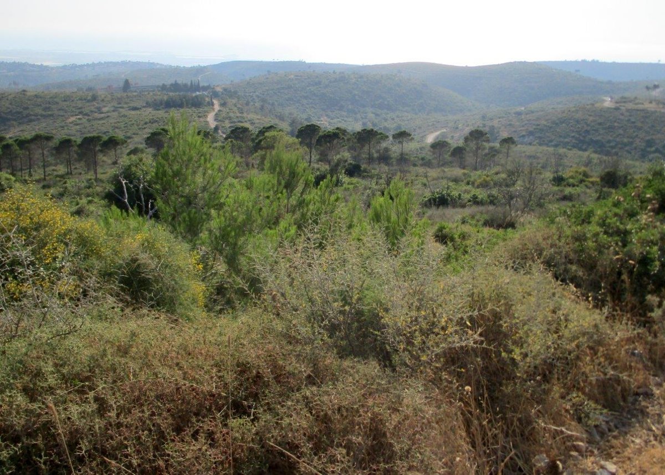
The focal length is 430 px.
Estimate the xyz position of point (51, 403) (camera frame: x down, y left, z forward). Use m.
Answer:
(0.85, 1.44, 2.20)

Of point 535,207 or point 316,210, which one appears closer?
point 316,210

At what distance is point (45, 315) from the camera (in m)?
2.82

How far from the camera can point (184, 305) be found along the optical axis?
14.2 ft

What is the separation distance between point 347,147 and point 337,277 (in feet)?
115

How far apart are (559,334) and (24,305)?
12.1 feet

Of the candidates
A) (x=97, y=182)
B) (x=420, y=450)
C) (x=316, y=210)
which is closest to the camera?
(x=420, y=450)

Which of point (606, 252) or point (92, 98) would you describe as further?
point (92, 98)

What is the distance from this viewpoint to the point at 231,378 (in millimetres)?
2518

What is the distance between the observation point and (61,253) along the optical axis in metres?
4.18

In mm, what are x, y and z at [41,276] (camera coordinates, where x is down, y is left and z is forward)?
(322, 2398, 3518)

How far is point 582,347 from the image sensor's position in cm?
292

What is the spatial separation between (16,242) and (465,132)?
2618 inches

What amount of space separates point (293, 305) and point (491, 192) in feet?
67.9

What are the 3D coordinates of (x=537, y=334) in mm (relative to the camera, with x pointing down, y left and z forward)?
(638, -1346, 2801)

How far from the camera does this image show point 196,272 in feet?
17.3

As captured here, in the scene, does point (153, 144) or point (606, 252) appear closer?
point (606, 252)

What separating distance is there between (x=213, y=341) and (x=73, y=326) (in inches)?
36.4

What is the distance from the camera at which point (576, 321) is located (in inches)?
117

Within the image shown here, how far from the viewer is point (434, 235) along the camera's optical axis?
9.48m

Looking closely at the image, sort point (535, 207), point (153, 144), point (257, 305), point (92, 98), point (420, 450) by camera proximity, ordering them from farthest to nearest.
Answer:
point (92, 98) > point (153, 144) > point (535, 207) > point (257, 305) > point (420, 450)

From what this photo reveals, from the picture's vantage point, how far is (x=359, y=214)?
276 inches

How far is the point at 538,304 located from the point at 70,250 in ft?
14.3
